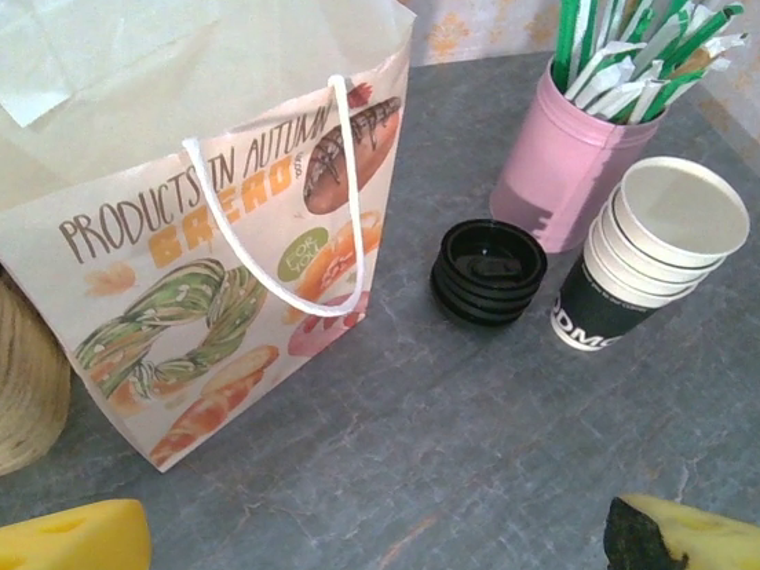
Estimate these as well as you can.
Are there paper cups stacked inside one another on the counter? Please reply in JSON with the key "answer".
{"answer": "yes"}
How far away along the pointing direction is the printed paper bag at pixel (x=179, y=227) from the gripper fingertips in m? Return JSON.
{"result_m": 0.145}
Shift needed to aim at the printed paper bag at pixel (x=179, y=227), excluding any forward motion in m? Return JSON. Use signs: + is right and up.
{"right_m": -0.079, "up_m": 0.012}
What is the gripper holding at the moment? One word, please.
Nothing
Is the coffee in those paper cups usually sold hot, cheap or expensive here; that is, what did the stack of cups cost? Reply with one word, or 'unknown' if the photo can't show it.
Unknown
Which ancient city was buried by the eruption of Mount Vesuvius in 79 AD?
Pompeii was buried by the eruption of Mount Vesuvius in 79 AD.
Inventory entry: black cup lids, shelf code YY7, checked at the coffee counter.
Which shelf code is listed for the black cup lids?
Shelf code YY7
